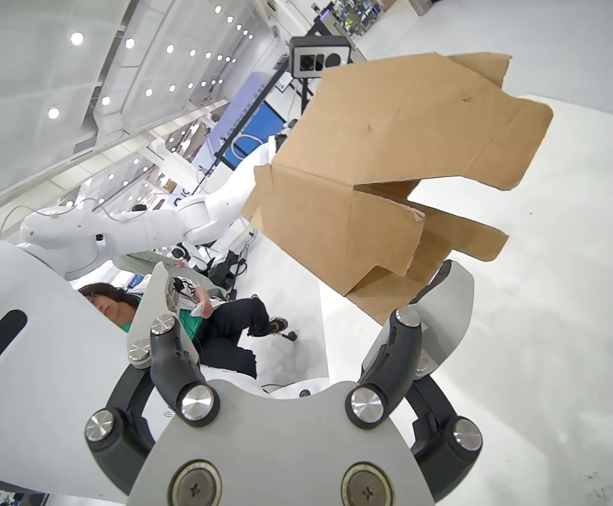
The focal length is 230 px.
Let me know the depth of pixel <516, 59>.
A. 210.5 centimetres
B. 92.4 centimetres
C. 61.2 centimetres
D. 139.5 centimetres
D
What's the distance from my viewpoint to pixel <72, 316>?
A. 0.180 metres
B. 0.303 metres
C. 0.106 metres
B
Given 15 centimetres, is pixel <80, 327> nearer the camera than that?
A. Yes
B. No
B
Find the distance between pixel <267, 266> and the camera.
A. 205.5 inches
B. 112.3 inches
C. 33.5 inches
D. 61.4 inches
B
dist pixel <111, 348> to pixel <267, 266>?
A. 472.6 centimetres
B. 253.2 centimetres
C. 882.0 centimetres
B
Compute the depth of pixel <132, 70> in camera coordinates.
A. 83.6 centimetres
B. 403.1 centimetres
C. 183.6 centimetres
B
